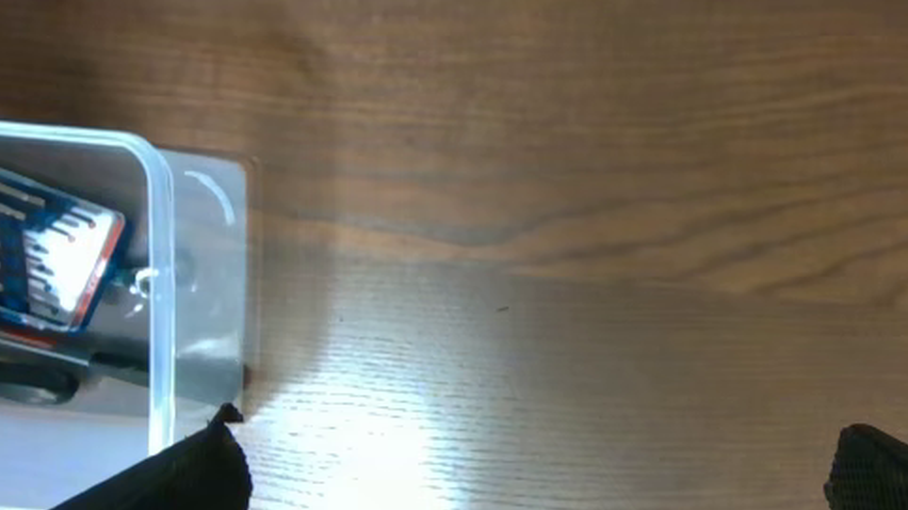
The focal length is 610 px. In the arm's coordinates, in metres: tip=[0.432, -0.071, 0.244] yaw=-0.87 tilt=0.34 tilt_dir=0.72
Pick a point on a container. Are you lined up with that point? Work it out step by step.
Container: pixel (25, 454)
Spot straight below the gripper: (538, 274)
Error right in the image ≈ -0.314 m
Error up in the image ≈ -0.117 m
Image right, in the arm's axes = (cos(yaw), sin(yaw)) = (cos(-0.87), sin(-0.87)) = (0.645, -0.764)
Image up, in the arm's axes = (-sin(yaw), cos(yaw)) = (0.764, 0.645)
Move = error right × image right + error up × image up = -0.314 × (0.645, -0.764) + (-0.117) × (0.764, 0.645) = (-0.292, 0.164) m
New position = tip + move = (0.432, -0.071) + (-0.292, 0.164) = (0.140, 0.093) m
Distance to move = √((-0.292)² + 0.164²) = 0.335 m
Lined up (within 0.02 m)? 0.335 ≥ 0.02, so no
